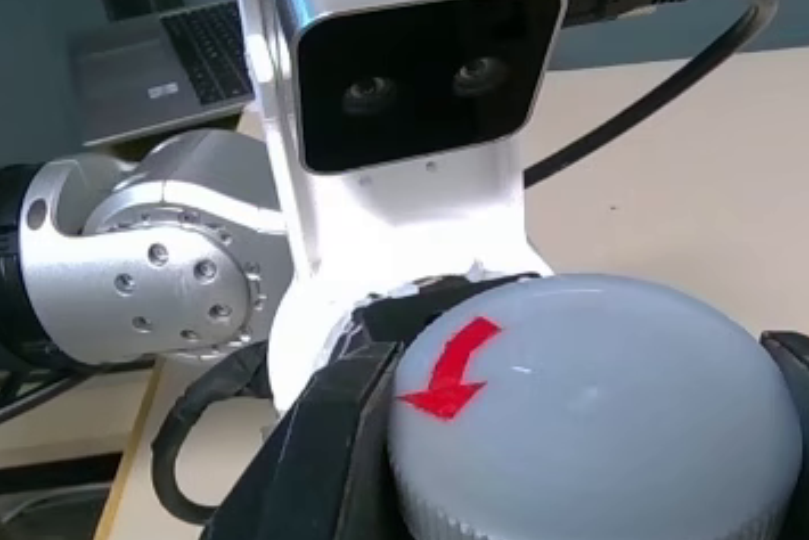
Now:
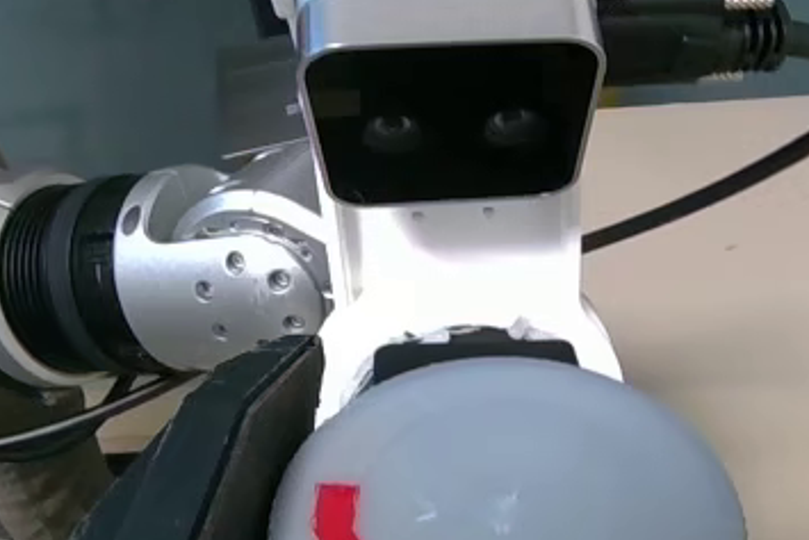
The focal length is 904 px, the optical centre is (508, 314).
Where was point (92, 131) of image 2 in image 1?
out of view
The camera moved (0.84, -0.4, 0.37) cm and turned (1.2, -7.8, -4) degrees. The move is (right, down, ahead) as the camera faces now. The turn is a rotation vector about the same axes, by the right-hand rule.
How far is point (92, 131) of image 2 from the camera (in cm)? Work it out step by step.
In image 1: out of view, so can't triangulate
Depth by eye ≈ 117.0 cm
